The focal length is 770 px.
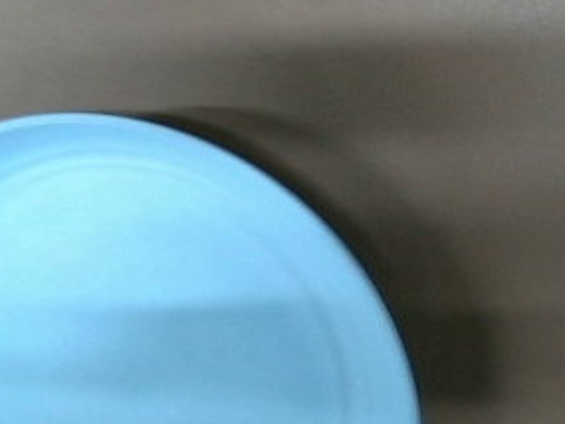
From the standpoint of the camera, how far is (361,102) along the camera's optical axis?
22.9cm

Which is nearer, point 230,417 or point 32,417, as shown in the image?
point 230,417

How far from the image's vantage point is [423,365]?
24.4 cm

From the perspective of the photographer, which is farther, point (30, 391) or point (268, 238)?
point (30, 391)

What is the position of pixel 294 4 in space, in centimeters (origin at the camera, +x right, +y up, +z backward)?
(0.4, 6.2, -22.8)

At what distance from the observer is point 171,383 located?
10.55 inches

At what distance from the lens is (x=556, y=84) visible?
211mm

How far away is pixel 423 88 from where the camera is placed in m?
0.22

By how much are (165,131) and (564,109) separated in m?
0.11

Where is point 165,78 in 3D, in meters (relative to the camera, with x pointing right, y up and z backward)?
(-0.037, 0.043, -0.246)

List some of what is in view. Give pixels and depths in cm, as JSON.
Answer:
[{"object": "blue plate", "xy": [113, 353], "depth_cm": 27.1}]

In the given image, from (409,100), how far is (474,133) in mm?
22

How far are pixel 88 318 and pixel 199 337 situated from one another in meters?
0.04

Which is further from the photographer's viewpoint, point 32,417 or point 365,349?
point 32,417

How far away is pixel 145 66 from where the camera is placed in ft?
0.81

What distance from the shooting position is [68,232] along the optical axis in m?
0.26

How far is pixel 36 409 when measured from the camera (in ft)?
0.93

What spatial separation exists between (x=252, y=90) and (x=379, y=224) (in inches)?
2.26
